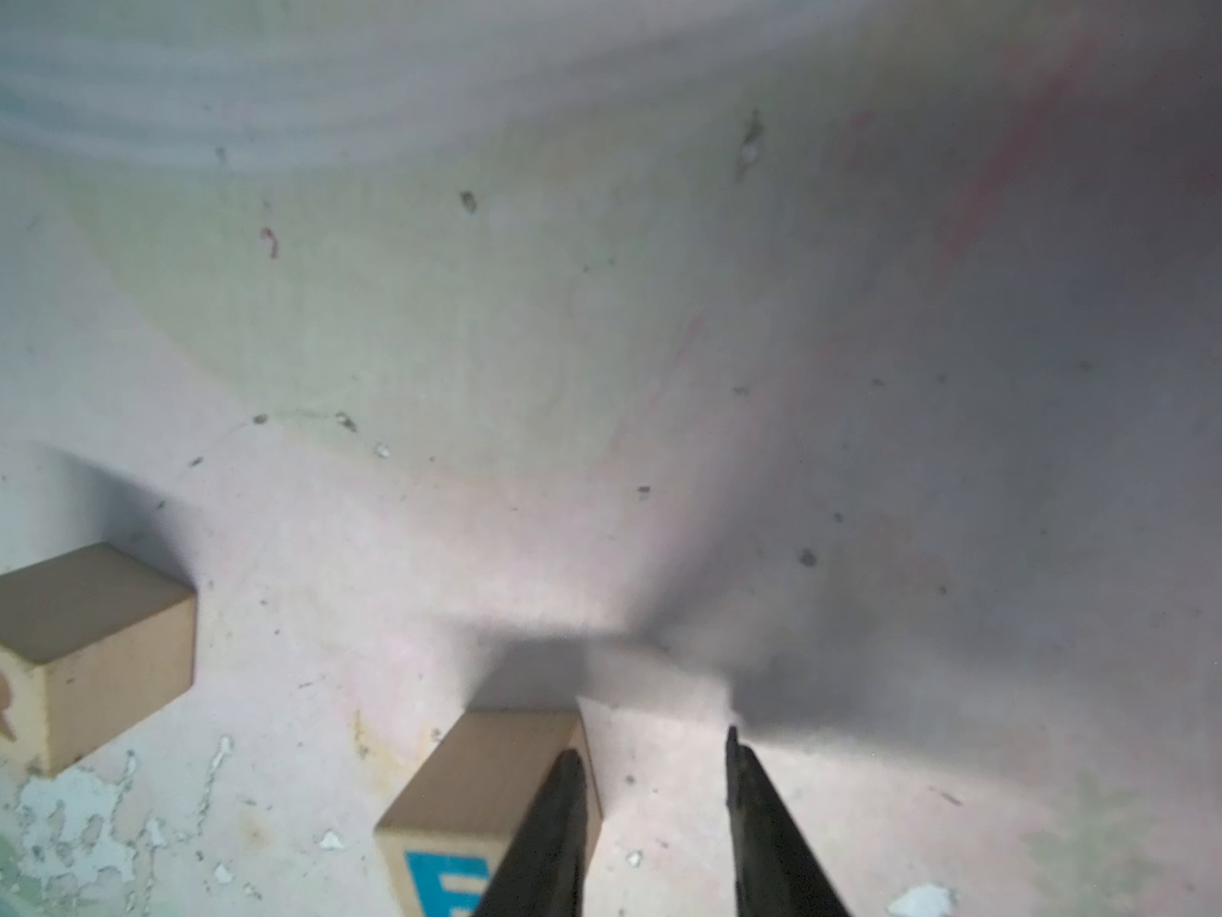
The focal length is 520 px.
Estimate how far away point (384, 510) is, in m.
0.107
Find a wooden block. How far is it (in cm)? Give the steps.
Position in the image: (58, 644)
Opposite edges: (37, 564), (98, 747)
Size in pixels = sqrt((98 - 37)^2 + (747 - 564)^2) = 193 px
True size ≈ 4.1 cm
Depth = focal length * true size / size in pixels = 520 * 4.1 / 193 = 11.0 cm
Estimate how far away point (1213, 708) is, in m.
0.082
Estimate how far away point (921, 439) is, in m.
0.081
